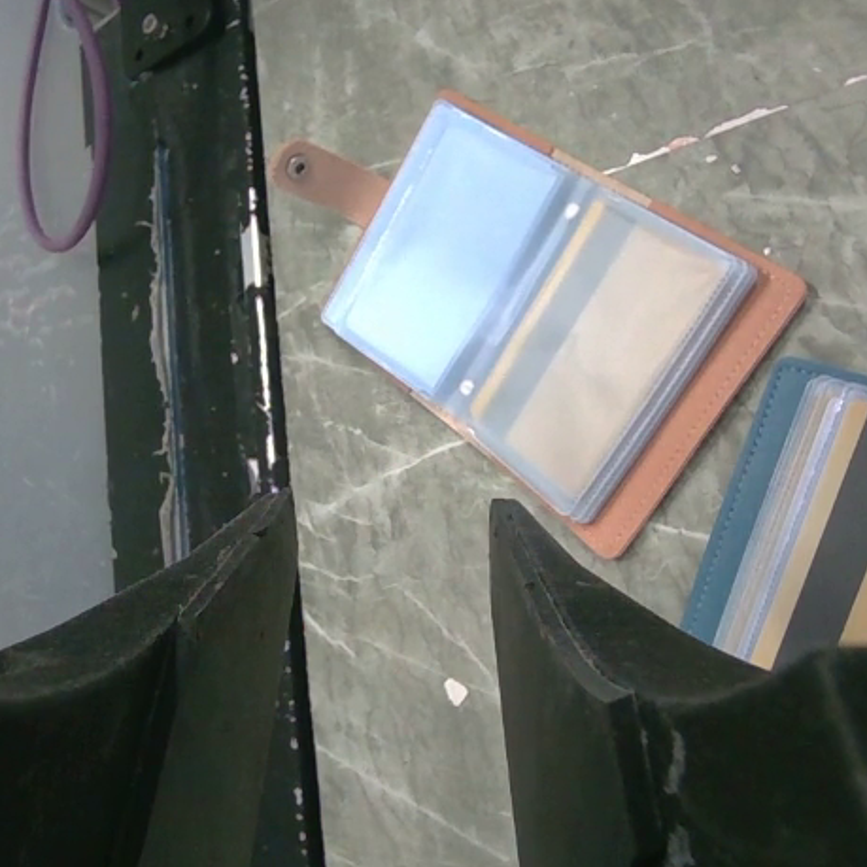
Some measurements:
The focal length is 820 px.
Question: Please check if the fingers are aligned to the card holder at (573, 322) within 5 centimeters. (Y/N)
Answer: N

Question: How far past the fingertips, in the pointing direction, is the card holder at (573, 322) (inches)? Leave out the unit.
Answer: 4.6

